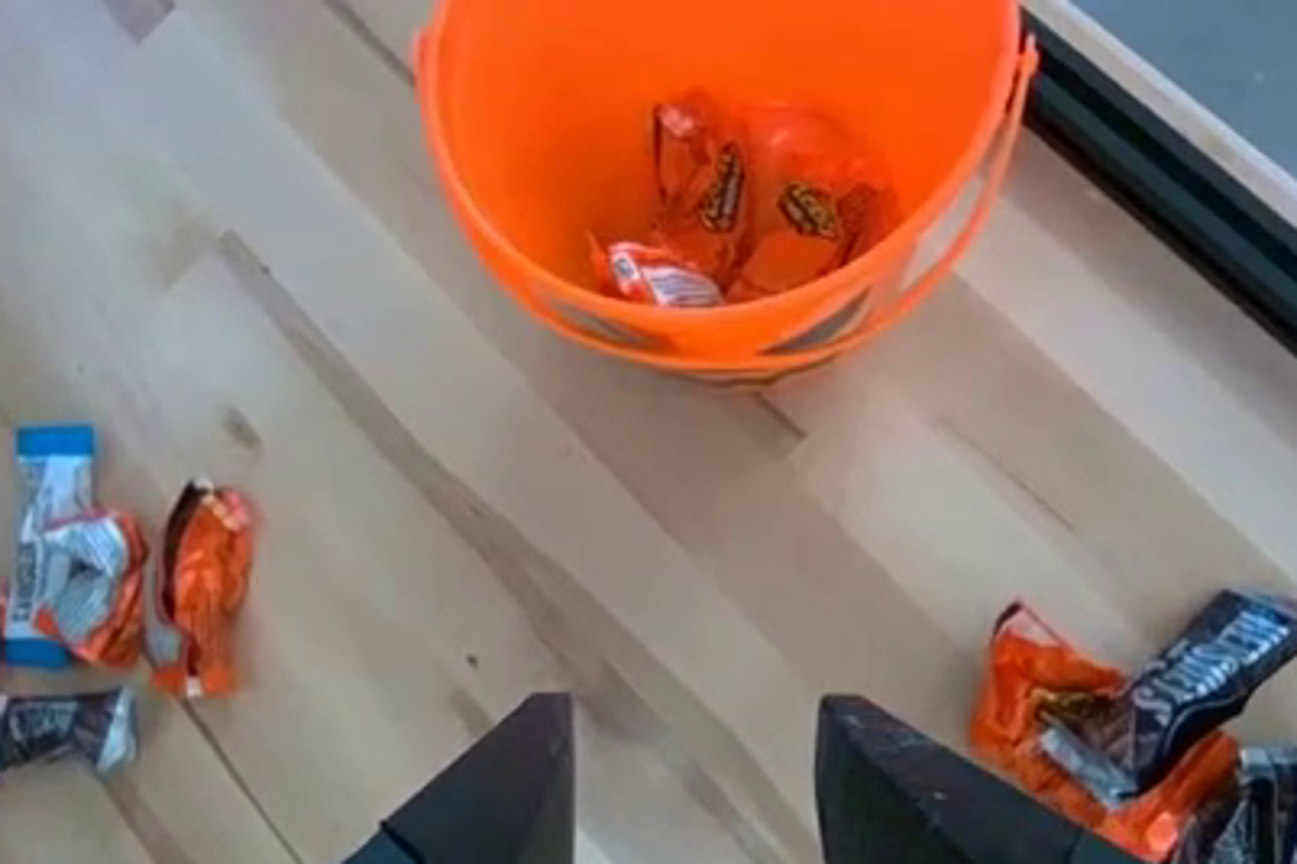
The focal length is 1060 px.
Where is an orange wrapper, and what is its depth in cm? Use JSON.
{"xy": [208, 545], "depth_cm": 37.7}
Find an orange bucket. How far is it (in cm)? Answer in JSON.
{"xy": [544, 69], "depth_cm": 31.5}
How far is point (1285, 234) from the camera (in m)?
0.318
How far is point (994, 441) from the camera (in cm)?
34.3
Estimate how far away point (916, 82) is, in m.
0.305
